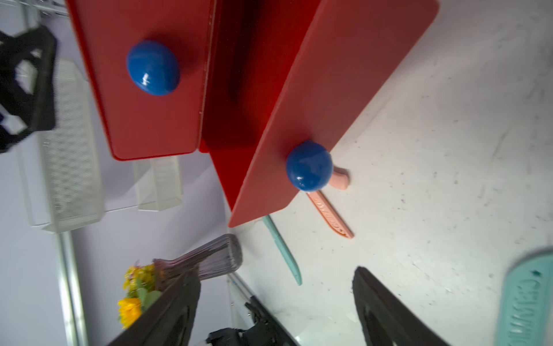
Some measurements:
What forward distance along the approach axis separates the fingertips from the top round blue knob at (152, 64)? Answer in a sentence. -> Projected onto the approach axis, the distance from the fingertips to the top round blue knob at (152, 64) comes to 79 millimeters.
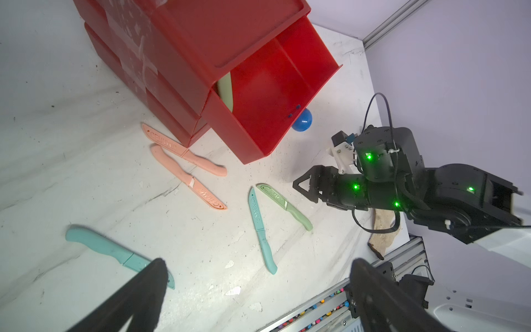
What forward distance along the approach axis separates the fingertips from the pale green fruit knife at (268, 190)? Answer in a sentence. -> Projected onto the approach axis, the distance from the fingertips to the pale green fruit knife at (268, 190) comes to 287 millimeters.
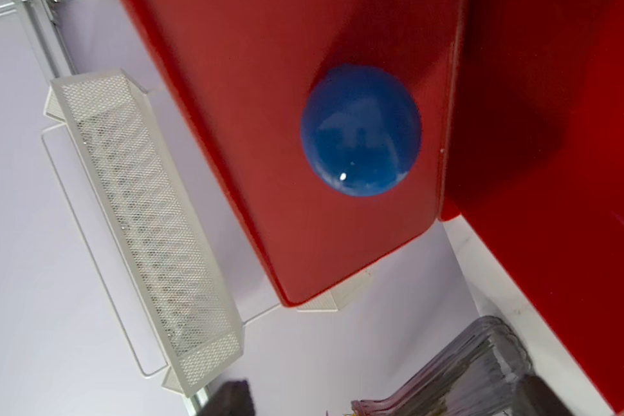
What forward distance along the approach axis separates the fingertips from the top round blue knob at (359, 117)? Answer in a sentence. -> Projected onto the approach axis, the distance from the fingertips to the top round blue knob at (359, 117) comes to 34 millimeters.
